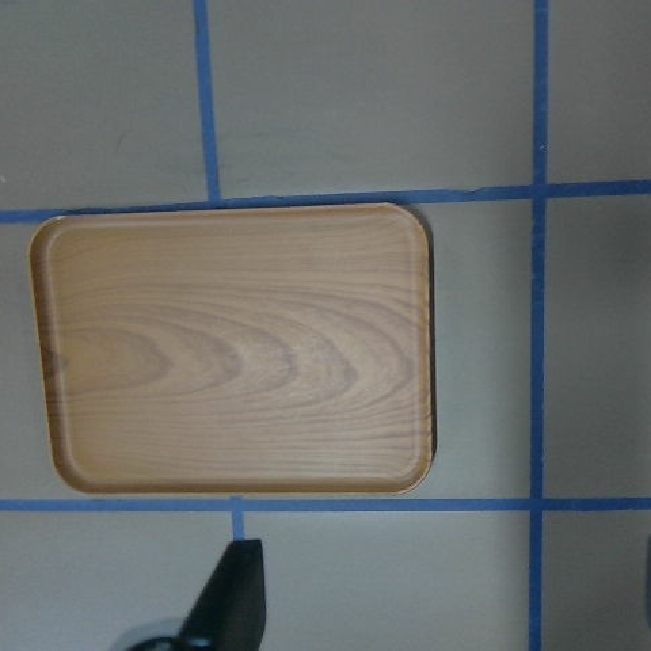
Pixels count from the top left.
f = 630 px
How should I move, left or right, to get my gripper in line with the tray at (x=231, y=351)?
A. right B. left
Answer:
B
What is the depth gap between the gripper fingertips and the tray at (x=231, y=351), along the approach direction only?
A. 0.331 m B. 0.198 m
Answer:
A
